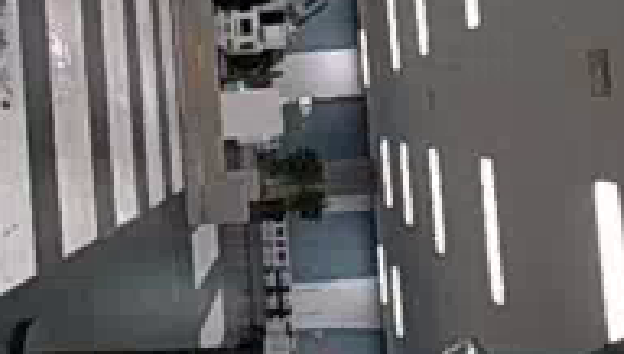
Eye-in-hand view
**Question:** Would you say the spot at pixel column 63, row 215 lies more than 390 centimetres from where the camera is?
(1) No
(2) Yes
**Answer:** (1)

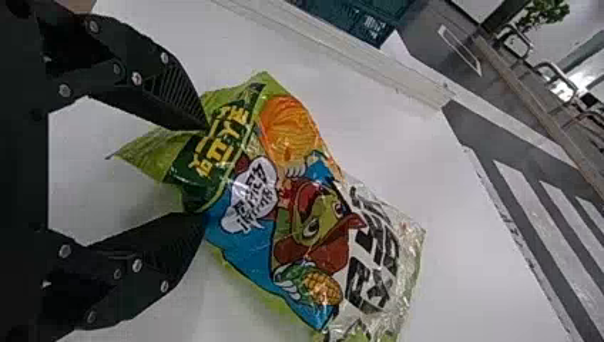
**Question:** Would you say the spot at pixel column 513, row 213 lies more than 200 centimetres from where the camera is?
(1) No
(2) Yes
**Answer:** (2)

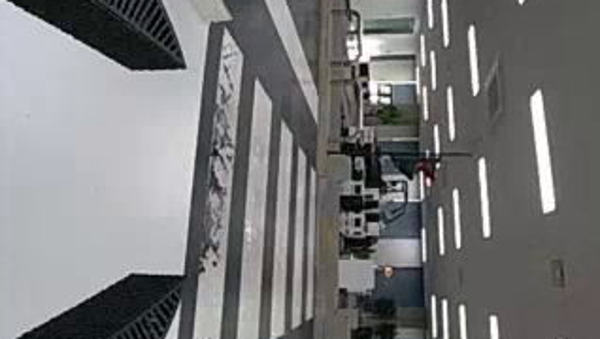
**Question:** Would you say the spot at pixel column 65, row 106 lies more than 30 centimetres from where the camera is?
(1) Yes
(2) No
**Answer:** (1)

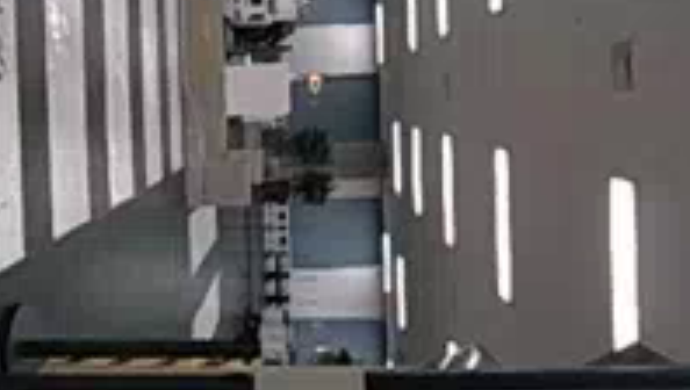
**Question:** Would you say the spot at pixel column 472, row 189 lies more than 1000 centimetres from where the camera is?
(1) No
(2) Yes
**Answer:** (1)

